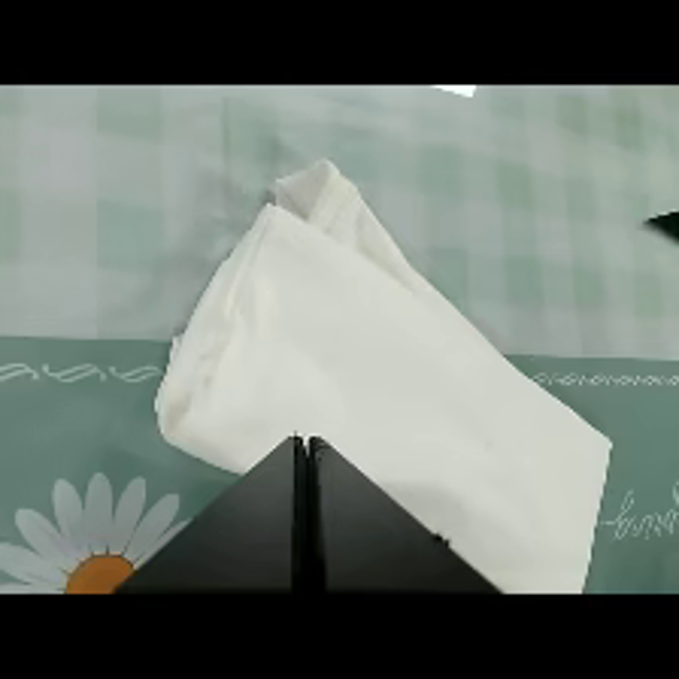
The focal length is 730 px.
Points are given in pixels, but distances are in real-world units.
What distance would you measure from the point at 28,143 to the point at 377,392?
0.825 ft

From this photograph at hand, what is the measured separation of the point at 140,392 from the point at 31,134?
0.15 m

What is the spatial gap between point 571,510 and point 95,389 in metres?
0.37

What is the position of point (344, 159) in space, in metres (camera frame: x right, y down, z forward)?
(0.018, -0.129, 0.490)

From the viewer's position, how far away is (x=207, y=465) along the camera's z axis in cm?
40.7

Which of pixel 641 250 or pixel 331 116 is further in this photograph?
pixel 641 250

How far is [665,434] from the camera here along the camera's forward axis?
62.7 cm

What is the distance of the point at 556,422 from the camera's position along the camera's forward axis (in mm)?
552

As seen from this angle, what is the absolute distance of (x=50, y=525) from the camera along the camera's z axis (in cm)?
35.9

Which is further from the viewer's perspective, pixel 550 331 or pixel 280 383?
pixel 550 331

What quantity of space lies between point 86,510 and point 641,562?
445mm

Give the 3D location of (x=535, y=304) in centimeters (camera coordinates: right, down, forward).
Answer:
(17.0, -3.6, 56.6)

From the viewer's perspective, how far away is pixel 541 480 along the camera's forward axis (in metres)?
0.54

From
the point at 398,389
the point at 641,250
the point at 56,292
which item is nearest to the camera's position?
the point at 56,292

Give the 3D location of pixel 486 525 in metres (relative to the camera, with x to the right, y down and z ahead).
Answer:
(0.118, 0.122, 0.507)

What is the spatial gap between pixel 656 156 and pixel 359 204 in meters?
0.36

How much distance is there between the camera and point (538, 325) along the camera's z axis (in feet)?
1.85

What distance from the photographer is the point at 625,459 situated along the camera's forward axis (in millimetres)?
596

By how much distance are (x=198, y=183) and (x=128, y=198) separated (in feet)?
0.15

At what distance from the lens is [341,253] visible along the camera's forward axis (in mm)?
476

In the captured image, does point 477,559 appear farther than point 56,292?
Yes

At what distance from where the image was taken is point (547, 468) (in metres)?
0.55

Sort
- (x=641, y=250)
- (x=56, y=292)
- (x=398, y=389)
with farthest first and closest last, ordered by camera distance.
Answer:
(x=641, y=250)
(x=398, y=389)
(x=56, y=292)
